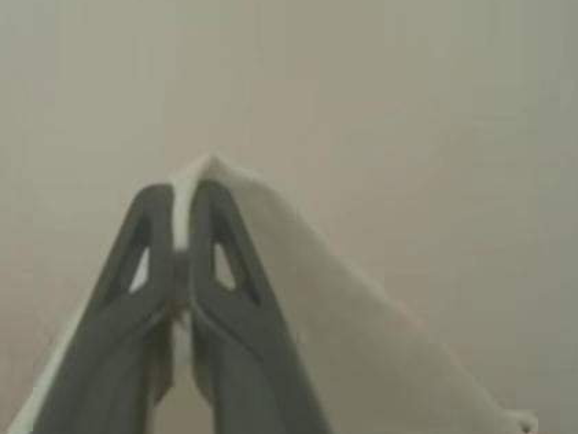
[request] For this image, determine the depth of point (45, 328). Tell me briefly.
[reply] Point (45, 328) sits about 0.397 m away.
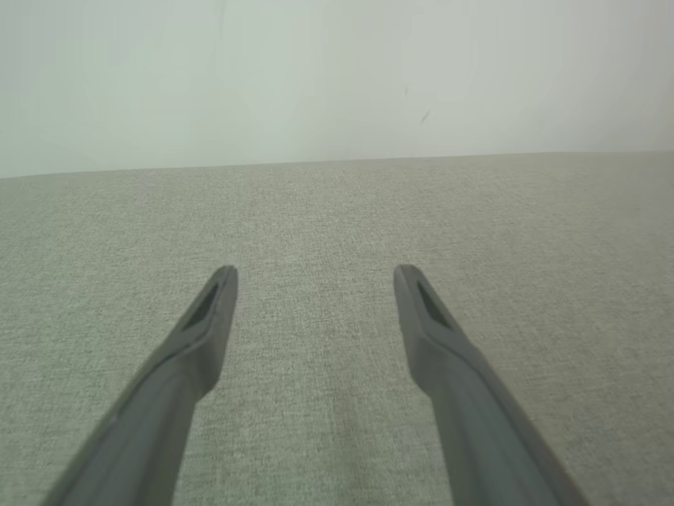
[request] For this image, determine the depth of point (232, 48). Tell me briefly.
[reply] Point (232, 48) sits about 0.468 m away.
